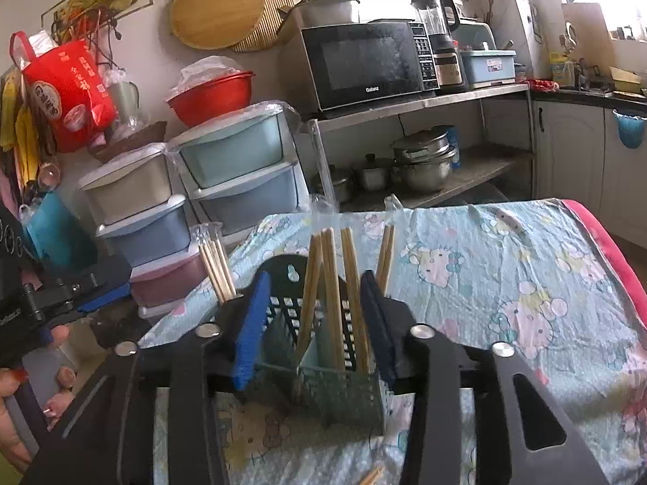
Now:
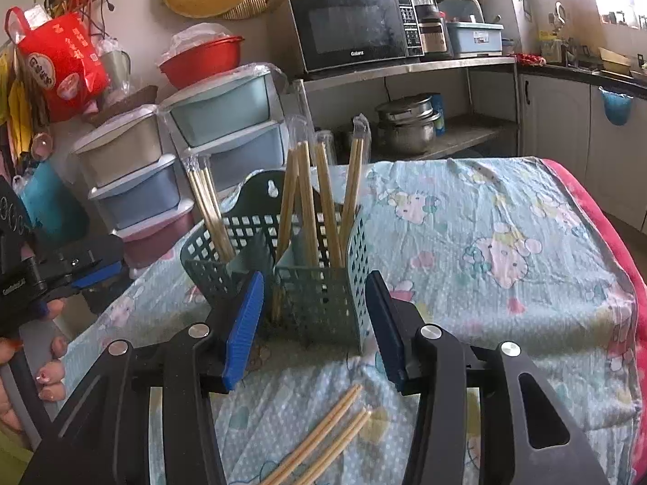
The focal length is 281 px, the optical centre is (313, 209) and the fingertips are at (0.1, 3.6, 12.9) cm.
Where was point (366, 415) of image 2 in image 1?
out of view
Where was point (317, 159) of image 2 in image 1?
[343, 244]
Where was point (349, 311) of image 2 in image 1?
[374, 397]
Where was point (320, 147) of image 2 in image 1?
[347, 232]
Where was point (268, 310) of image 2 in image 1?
[287, 386]
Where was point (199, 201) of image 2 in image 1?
[212, 277]
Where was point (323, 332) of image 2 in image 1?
[346, 417]
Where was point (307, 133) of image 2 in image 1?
[331, 215]
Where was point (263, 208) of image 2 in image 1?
[283, 291]
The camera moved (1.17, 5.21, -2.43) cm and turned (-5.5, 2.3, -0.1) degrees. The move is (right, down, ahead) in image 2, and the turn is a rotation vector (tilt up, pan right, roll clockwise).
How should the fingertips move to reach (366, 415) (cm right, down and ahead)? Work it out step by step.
In image 1: out of view, so can't triangulate
Depth by eye ~ 17.8 cm
Right of the camera ~ 4.3 cm
Down from the camera ~ 16.6 cm
From the fingertips = (right, down, depth) - fingertips = (4.3, 16.6, 17.8) - (0.1, 3.6, 12.9) = (4.2, 13.0, 4.9) cm
Would closing now pinch that exact spot? no
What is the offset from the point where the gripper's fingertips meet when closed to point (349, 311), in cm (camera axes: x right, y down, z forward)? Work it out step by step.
In image 1: (374, 397)
Lens distortion: too large to triangulate
Depth by eye ~ 21.9 cm
Right of the camera ~ 2.9 cm
Down from the camera ~ 8.4 cm
From the fingertips = (right, down, depth) - fingertips = (2.9, 8.4, 21.9) - (0.1, 3.6, 12.9) = (2.8, 4.8, 9.0) cm
Would closing now pinch that exact spot? no
